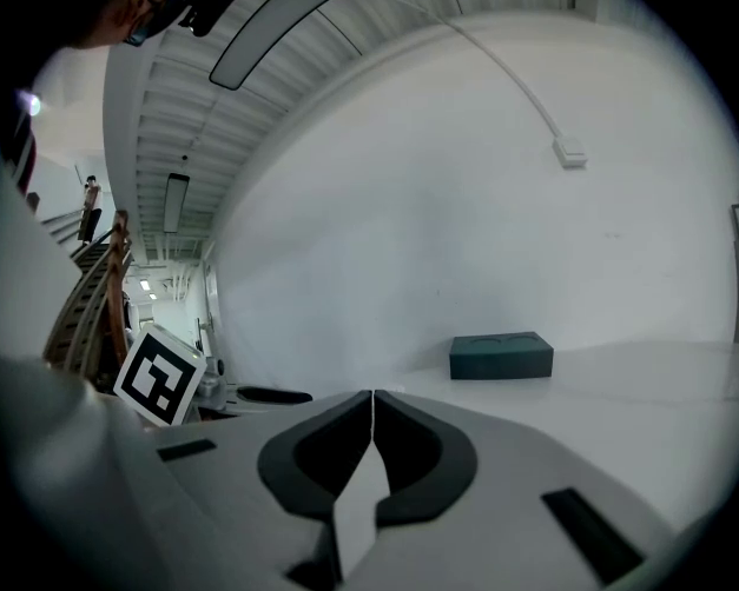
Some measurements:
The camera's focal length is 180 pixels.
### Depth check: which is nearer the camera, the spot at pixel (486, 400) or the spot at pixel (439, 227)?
spot at pixel (486, 400)

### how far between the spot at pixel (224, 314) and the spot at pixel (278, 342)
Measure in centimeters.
126.2

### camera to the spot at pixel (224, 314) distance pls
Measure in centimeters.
171.2

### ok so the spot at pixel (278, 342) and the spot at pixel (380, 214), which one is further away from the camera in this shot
spot at pixel (278, 342)

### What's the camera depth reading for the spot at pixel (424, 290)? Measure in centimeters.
55.8

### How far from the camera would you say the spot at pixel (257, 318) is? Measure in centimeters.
120.1

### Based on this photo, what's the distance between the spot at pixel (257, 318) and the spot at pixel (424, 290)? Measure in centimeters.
121.6

